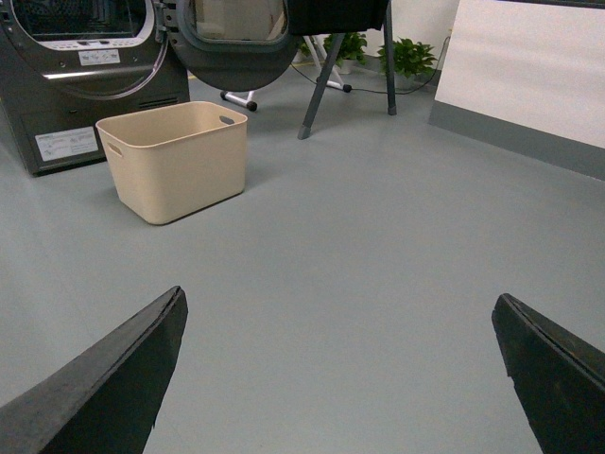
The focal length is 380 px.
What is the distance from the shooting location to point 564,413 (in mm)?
76

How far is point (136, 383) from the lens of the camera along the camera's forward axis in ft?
0.250

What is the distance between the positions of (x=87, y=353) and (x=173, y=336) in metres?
0.021

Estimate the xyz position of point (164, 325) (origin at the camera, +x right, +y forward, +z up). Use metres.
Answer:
(-0.031, 0.085, -0.021)

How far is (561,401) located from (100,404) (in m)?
0.090

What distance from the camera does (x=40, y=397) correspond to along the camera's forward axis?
0.062 m

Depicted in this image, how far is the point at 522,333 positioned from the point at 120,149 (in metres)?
1.069

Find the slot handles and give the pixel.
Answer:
(228, 120)

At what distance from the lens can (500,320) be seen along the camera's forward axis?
0.315 ft

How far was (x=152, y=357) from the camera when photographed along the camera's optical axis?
8.2 centimetres

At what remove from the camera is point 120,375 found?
70 millimetres

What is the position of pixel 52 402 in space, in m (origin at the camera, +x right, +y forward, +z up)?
(-0.041, 0.061, -0.028)

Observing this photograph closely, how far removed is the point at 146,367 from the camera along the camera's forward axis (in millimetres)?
79

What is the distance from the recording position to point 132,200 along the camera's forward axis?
3.518 feet
